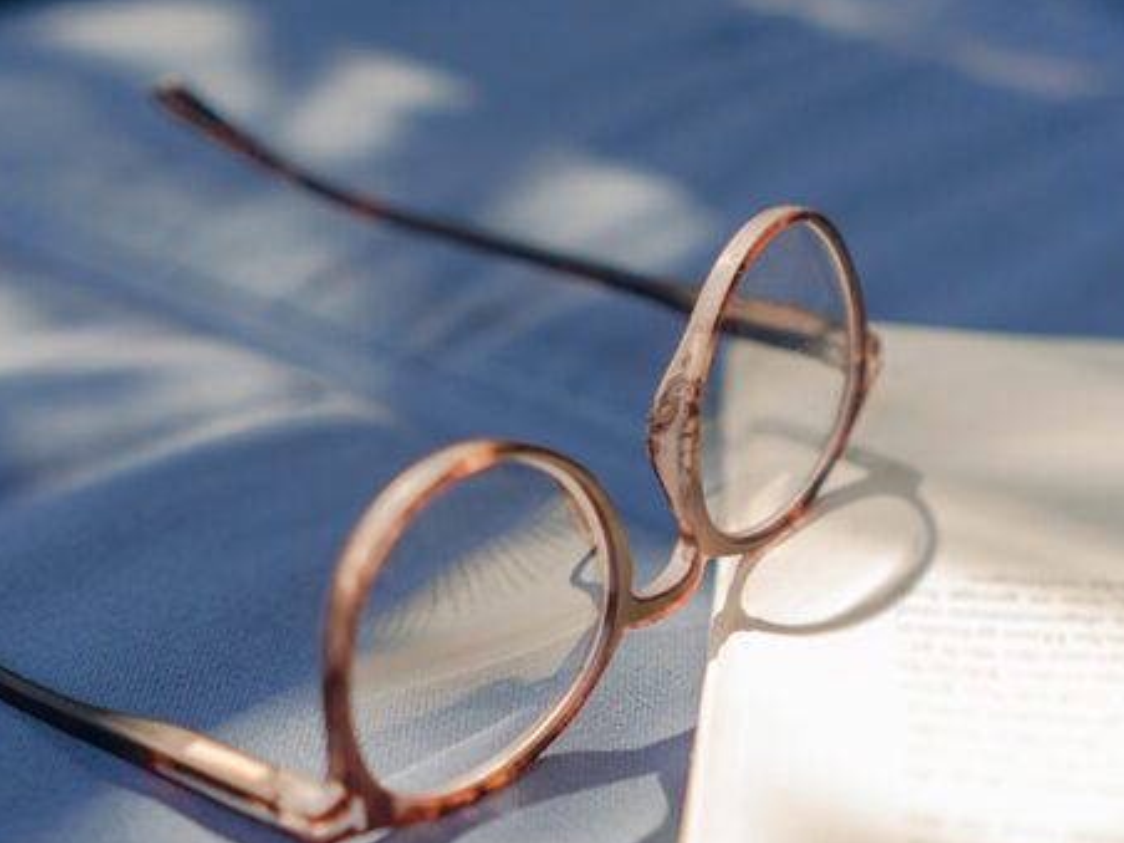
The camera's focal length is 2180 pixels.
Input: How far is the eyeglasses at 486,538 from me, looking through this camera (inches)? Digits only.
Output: 12.0
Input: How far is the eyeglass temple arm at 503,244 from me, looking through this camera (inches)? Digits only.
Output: 14.7
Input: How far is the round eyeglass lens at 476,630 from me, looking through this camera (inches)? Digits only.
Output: 11.5
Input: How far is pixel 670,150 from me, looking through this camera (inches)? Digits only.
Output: 16.2
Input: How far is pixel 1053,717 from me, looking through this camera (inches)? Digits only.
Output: 10.2
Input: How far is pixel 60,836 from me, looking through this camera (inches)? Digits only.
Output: 10.1
